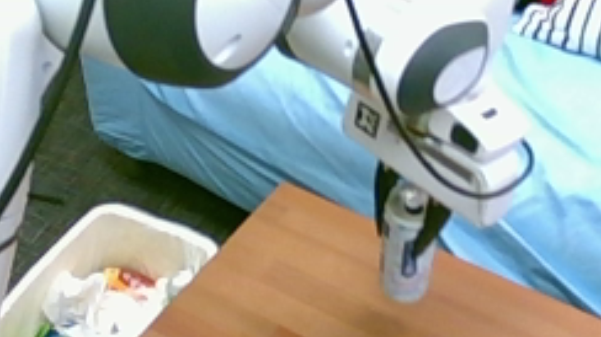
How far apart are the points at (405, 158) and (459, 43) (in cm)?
21.1
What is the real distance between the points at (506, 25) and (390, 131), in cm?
17.1
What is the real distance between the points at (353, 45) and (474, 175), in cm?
19.8
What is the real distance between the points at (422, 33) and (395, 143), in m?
0.217
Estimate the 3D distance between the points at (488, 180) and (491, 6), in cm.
16.1
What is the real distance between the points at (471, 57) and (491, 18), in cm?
5.4
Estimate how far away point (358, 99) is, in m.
0.992
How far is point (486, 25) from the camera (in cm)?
80.7
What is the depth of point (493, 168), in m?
0.886
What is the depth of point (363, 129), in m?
1.004
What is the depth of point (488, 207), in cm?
90.6
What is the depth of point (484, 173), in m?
0.888
